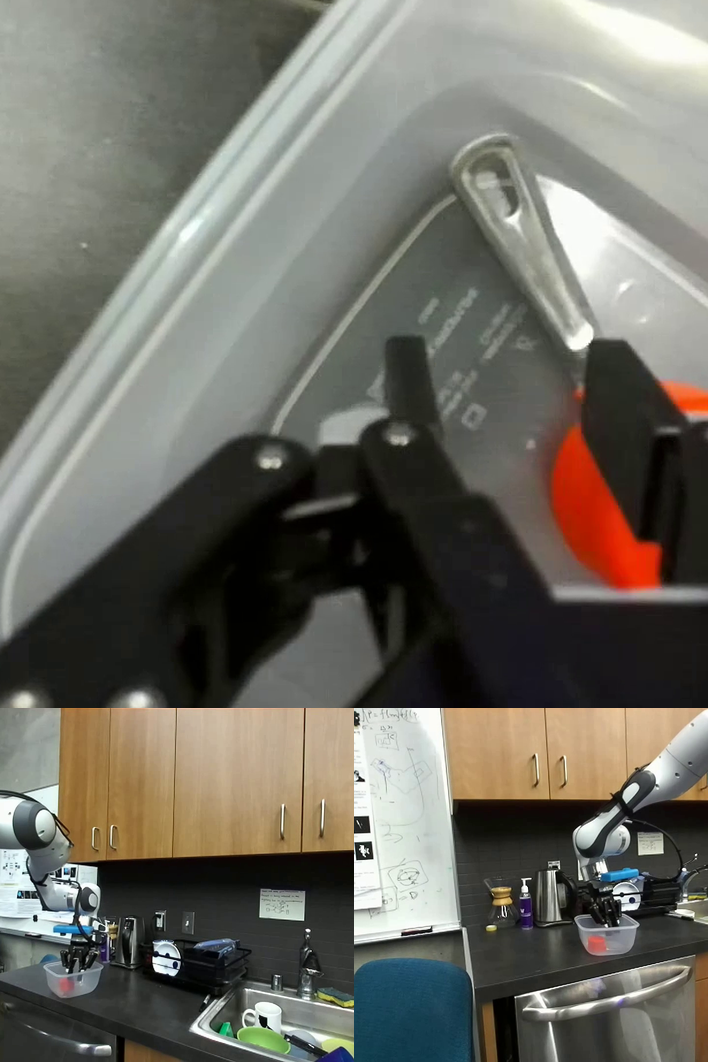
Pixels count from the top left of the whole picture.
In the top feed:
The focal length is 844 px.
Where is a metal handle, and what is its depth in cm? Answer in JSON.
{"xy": [524, 239], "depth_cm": 20.8}
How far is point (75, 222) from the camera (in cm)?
21.4
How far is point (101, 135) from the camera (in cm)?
21.3
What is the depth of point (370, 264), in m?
0.210
